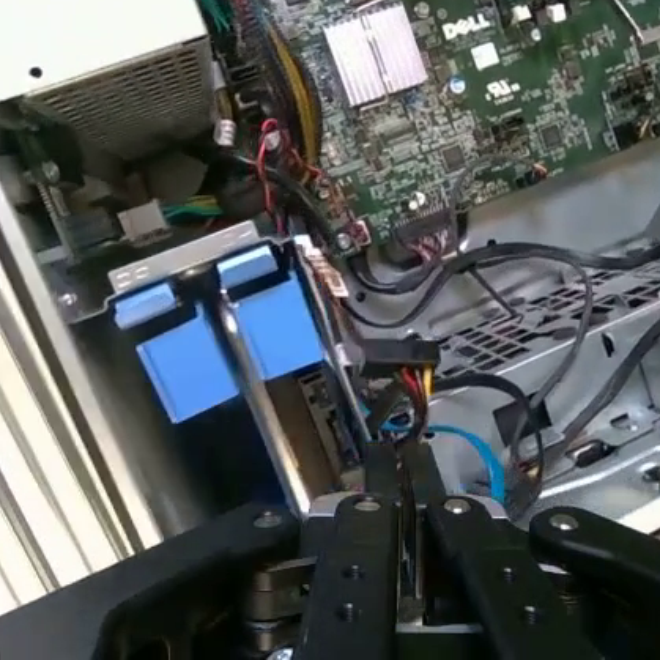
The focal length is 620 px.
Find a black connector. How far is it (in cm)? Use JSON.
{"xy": [386, 356], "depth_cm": 19.1}
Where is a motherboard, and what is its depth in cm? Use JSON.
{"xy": [544, 37], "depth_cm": 34.2}
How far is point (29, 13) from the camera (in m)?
0.161
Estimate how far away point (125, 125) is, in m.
0.233
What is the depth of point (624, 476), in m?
0.244
